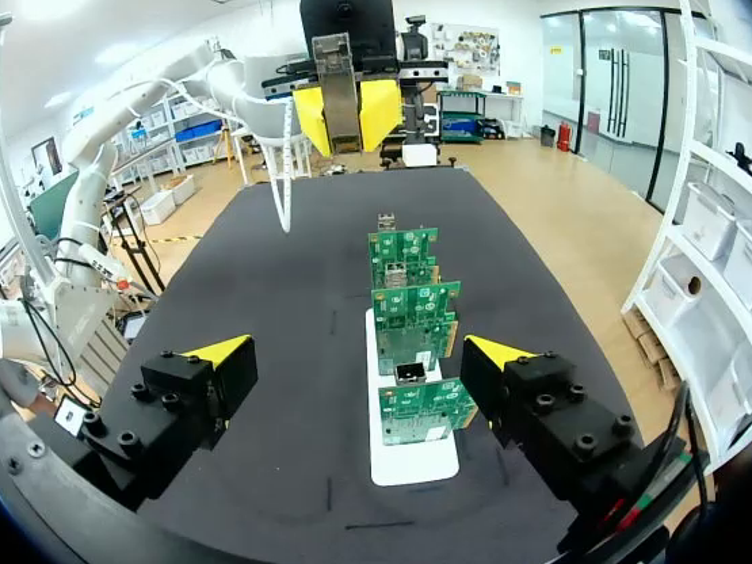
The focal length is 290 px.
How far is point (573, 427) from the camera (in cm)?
4.2
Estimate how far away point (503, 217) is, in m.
0.547
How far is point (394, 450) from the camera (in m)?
0.213
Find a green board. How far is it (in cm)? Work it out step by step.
Pixel: (394, 250)
Endpoints: (370, 260), (434, 256)
Apparent span = √((434 − 370)² + (260 − 256)²) = 64 px
Physical span ≈ 6.2 cm
Distance = focal length × physical span / apparent span = 290 × 6.2 / 64 = 28.1 cm
